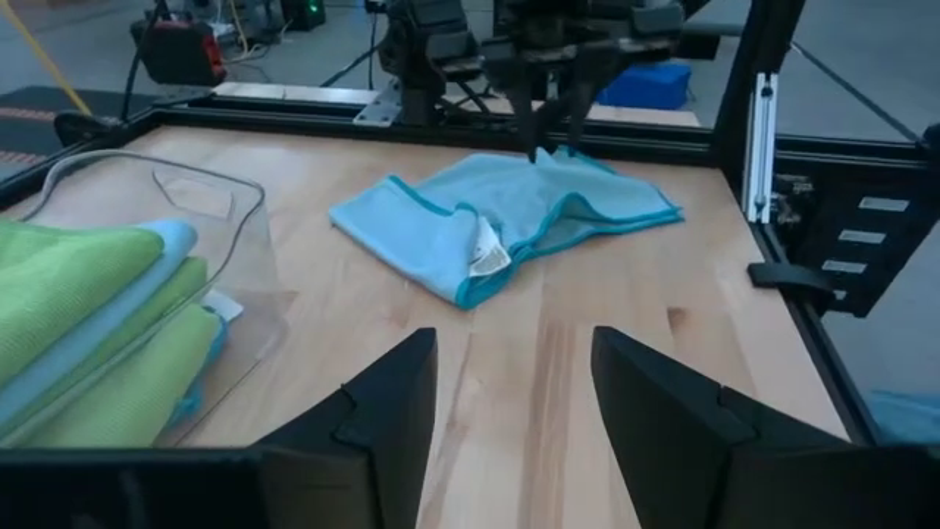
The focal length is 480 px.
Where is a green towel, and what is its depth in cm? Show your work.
Pixel: (115, 418)
Endpoints: (112, 370), (161, 429)
Size in the image = √((161 - 112)² + (429 - 370)²) = 77 px
Physical size ≈ 4.1 cm
Distance = focal length · physical size / size in the image = 480 · 4.1 / 77 = 25.6 cm
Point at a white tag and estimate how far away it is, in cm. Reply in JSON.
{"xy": [491, 257], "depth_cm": 37.3}
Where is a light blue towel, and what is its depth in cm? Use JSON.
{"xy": [536, 206], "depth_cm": 43.2}
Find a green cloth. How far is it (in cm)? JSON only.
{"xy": [187, 279], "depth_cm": 30.3}
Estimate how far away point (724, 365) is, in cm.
31.8
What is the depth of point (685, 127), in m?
0.579
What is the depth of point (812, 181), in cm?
53.0
